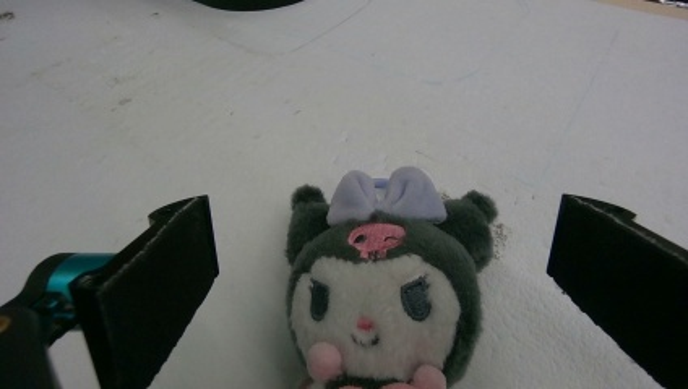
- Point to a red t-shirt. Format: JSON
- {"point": null}
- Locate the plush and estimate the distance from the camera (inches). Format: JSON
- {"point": [385, 292], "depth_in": 3.8}
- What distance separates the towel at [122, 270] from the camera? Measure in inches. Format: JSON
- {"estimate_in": null}
